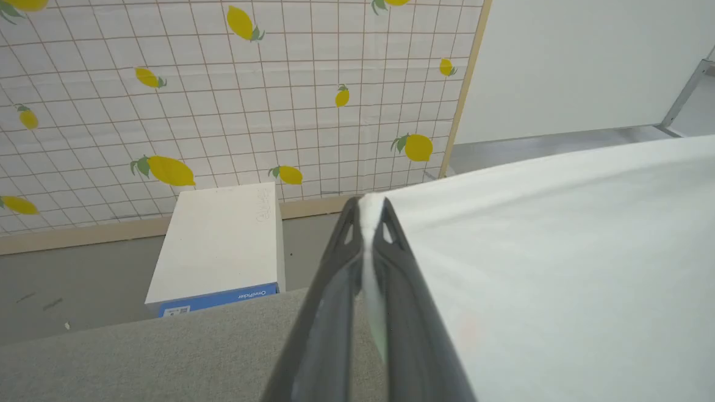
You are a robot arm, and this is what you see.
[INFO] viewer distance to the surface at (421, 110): 70.8 cm.
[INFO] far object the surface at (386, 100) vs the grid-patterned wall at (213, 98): The surface at (386, 100).
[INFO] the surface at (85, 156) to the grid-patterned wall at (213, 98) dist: 30.3 cm.
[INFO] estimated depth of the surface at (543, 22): 79.9 cm.
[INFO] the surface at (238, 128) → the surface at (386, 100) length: 33.2 cm.
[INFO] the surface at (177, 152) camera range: 63.8 cm.
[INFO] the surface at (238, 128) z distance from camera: 63.2 cm.
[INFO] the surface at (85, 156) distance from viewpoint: 59.5 cm.
